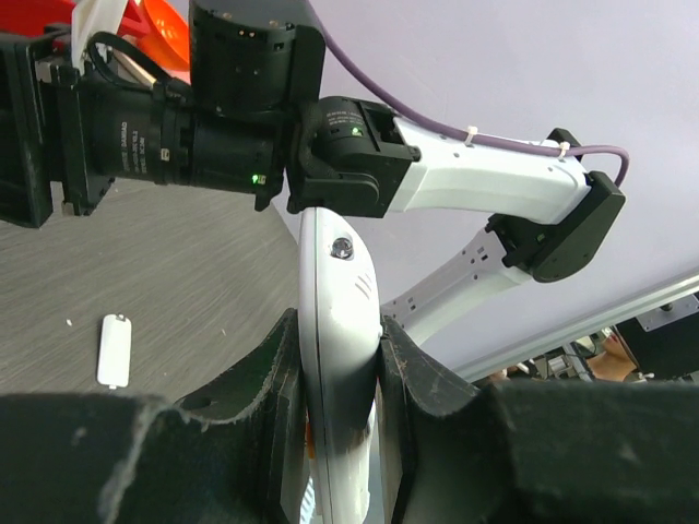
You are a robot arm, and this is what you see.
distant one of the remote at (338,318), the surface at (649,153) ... surface at (649,153)
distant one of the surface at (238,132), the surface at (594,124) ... surface at (594,124)
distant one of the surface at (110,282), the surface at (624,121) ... surface at (624,121)
